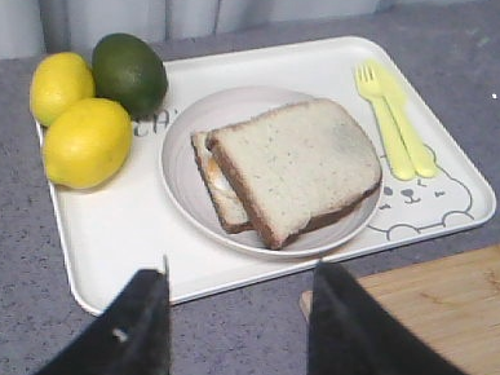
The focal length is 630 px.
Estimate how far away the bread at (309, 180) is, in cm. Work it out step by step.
Real span ≈ 10.4 cm
Edges: (270, 112), (332, 221)
Span in pixels = √((332 - 270)² + (221 - 112)²) = 125 px
Depth = focal length × real span / span in pixels = 630 × 10.4 / 125 = 52.4 cm
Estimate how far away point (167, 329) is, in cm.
10.9
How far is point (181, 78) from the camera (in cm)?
64.4
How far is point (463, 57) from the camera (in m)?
0.720
